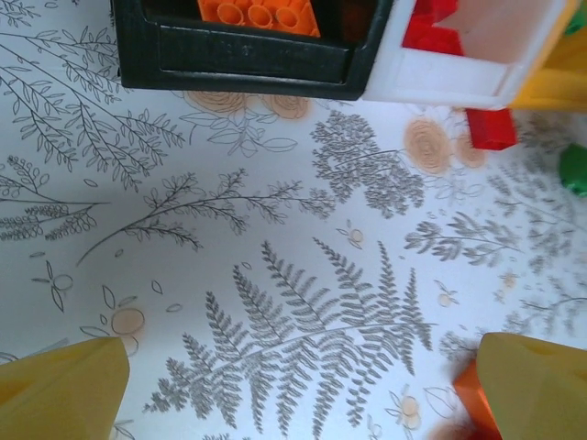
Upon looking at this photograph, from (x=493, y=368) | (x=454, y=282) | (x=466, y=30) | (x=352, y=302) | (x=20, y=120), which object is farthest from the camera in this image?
(x=466, y=30)

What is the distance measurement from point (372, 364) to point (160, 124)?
168 millimetres

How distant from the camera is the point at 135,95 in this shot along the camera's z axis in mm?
174

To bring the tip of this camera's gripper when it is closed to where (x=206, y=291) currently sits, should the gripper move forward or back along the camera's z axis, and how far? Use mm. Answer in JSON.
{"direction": "forward", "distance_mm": 74}

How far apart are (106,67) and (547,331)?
326 mm

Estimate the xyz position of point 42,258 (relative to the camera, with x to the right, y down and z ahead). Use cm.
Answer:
(-10.4, 1.6, 14.5)

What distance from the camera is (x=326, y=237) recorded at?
0.200 metres

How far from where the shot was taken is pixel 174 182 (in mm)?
173

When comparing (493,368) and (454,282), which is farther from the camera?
(454,282)

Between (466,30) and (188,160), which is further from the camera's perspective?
(466,30)

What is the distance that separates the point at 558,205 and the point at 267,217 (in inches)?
10.11

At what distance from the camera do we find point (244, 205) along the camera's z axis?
18.5cm

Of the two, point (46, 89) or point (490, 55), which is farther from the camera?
point (490, 55)

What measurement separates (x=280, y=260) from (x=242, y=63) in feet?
0.317

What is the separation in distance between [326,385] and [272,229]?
0.277 ft

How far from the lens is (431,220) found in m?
0.234

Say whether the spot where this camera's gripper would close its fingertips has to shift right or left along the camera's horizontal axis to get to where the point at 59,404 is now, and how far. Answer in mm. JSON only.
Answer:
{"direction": "left", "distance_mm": 48}

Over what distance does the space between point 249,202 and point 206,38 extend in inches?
3.07

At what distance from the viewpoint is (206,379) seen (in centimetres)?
16.0

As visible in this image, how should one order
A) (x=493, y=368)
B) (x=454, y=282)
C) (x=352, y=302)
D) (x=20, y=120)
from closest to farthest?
(x=493, y=368), (x=20, y=120), (x=352, y=302), (x=454, y=282)

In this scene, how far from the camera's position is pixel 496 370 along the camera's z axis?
0.284ft

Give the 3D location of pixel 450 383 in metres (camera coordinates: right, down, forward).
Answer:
(0.093, 0.098, 0.213)

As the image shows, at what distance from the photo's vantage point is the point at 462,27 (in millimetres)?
254

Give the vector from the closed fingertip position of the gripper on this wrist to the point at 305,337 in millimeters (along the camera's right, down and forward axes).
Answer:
(3, 26, 89)

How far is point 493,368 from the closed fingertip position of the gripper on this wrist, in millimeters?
47

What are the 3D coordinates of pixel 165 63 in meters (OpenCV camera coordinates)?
(-0.054, -0.065, 0.147)

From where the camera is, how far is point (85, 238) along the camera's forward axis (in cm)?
15.3
